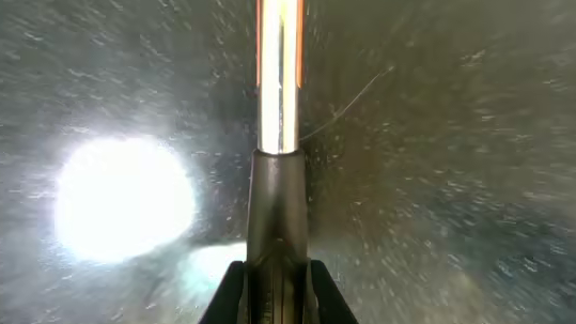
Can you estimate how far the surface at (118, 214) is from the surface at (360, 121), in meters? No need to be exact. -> 0.11 m
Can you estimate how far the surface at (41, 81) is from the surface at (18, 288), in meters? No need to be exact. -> 0.09 m
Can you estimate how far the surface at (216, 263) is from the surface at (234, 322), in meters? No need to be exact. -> 0.08 m
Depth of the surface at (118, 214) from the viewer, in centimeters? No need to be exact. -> 14 cm
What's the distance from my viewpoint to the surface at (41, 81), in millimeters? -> 133 mm
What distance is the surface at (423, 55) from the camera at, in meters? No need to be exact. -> 0.15 m
